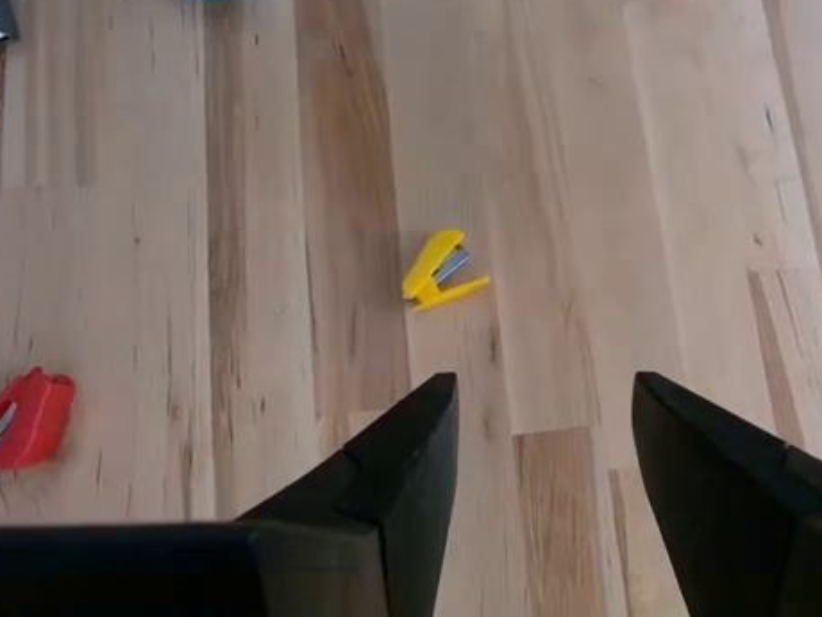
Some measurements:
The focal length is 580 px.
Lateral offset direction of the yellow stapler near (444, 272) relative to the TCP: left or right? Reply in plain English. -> I'd say left.
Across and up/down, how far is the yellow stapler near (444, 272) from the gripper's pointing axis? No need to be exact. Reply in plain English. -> Move the gripper 4cm to the left and 3cm down.
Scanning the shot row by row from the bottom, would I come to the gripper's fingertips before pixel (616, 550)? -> No.
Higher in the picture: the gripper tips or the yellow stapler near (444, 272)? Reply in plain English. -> The yellow stapler near (444, 272) is higher in the picture.
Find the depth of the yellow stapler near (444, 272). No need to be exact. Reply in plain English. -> Roughly 27cm.
